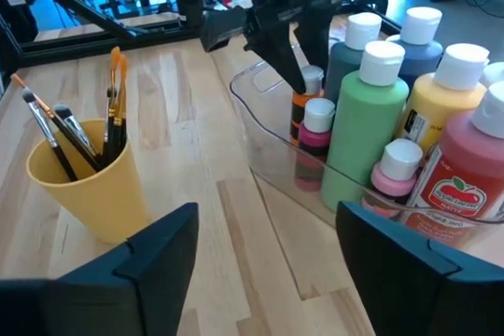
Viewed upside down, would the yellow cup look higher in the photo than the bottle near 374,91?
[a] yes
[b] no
a
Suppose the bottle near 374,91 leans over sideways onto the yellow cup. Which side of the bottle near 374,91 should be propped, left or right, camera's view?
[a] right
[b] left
b
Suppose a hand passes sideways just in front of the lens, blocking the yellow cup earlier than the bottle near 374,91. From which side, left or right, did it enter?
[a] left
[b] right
a
